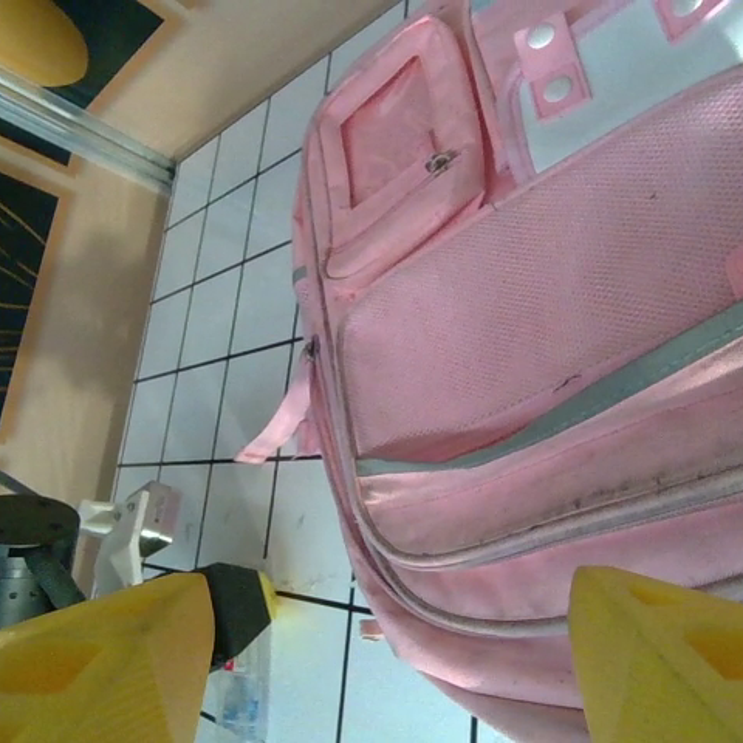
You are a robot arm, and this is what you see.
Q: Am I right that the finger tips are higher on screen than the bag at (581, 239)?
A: No.
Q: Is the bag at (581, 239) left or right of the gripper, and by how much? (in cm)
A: Right: 8.0 centimetres.
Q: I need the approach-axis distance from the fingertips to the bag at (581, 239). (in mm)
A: About 174 millimetres.
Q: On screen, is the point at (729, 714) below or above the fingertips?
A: Below.
